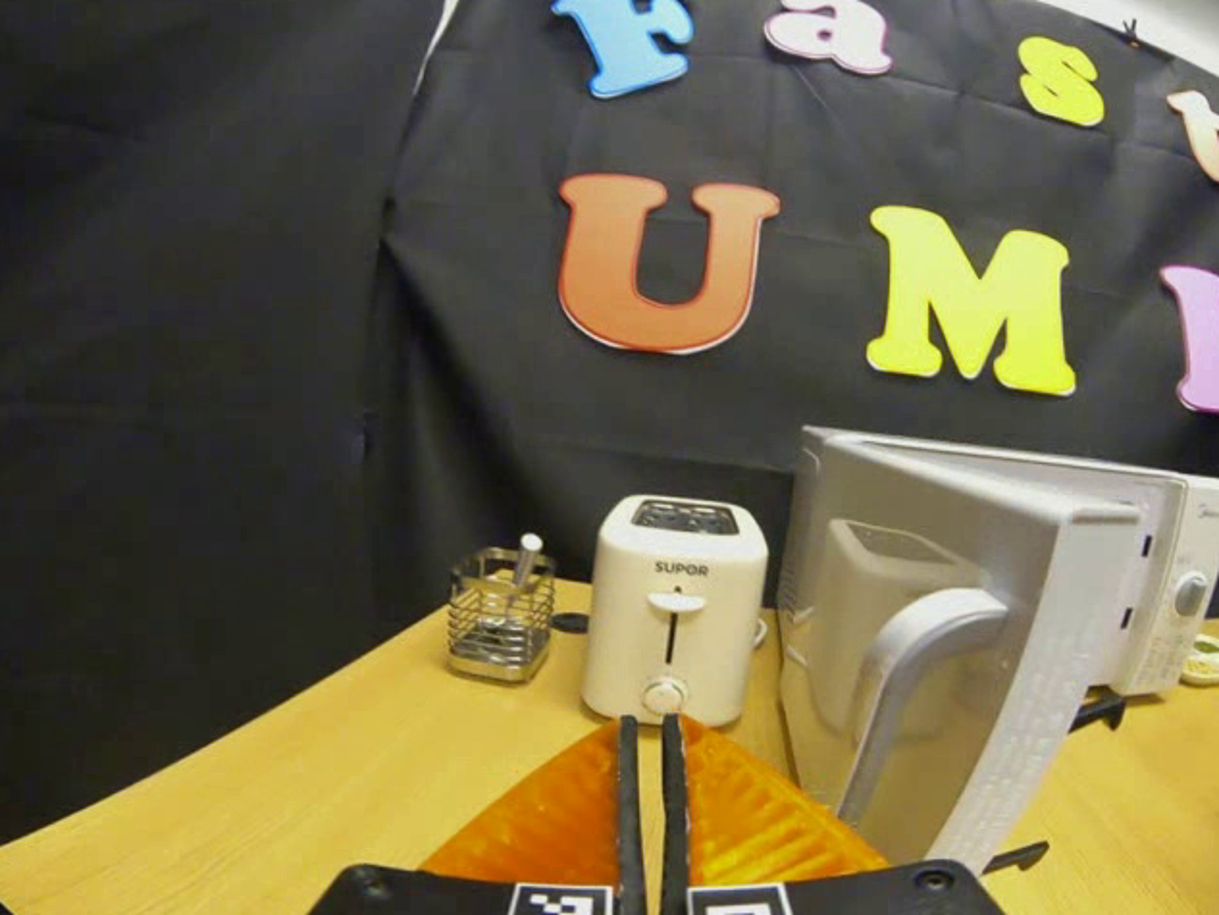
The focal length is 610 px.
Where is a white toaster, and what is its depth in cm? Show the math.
Pixel: (676, 548)
Edge pixels: (592, 602), (760, 621)
Size in the image = √((760 - 592)² + (621 - 602)²) = 169 px
Actual size ≈ 11.6 cm
Depth = focal length · actual size / size in the image = 610 · 11.6 / 169 = 41.9 cm
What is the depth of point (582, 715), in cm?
41.3
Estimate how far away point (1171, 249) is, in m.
0.77
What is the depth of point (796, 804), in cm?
9.9
